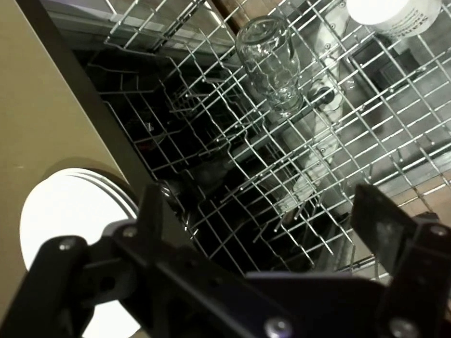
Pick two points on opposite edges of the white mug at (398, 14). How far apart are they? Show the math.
Actual size ≈ 12.3 cm
Endpoints: (349, 14), (439, 14)
Size in the image = 439 - 349 = 90 px
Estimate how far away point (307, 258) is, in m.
0.654
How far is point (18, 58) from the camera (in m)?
0.439
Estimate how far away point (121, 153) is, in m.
0.410
